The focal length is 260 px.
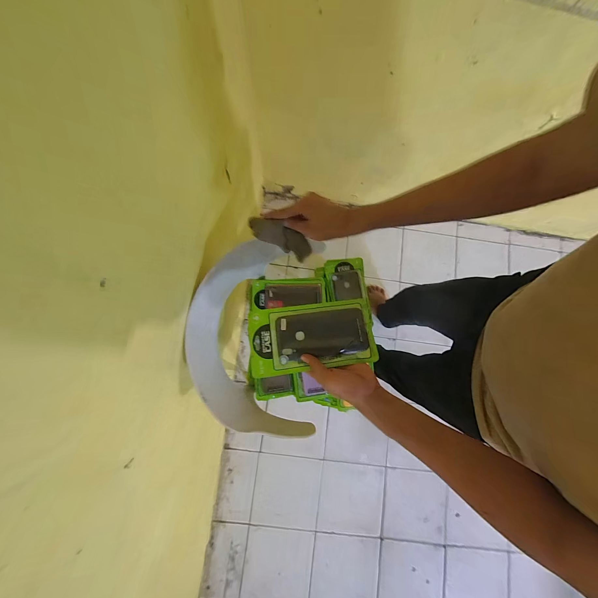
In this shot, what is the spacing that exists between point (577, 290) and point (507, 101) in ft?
2.73

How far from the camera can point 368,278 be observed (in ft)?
4.39

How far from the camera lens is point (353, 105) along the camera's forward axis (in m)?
0.79

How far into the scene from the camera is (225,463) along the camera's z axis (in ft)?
3.86

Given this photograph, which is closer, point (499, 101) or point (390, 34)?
point (390, 34)

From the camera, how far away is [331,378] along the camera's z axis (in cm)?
39.0

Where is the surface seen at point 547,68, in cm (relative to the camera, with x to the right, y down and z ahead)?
(63.5, -58.8, 65.8)

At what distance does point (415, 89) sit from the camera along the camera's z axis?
0.75 m

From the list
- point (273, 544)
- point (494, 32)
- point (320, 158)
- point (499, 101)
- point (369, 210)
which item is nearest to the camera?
point (369, 210)

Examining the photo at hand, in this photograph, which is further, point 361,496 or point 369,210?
point 361,496

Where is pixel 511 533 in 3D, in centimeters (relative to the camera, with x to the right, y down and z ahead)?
(23.4, 25.8, 28.3)

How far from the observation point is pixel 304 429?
60.2cm

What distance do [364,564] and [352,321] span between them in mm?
1305

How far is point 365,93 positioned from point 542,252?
4.166 ft

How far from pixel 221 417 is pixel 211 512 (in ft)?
3.10

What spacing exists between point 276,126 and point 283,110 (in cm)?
6.7

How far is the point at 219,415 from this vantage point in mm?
546

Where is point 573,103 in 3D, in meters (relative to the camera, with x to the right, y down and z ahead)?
(0.778, -0.555, 0.731)

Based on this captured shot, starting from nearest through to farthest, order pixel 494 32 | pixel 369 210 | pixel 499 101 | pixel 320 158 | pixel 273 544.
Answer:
pixel 369 210 → pixel 494 32 → pixel 499 101 → pixel 320 158 → pixel 273 544

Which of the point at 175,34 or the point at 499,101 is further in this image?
the point at 499,101

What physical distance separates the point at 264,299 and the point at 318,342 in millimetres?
327

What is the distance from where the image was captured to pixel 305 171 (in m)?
1.10

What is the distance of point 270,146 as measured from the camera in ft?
3.11
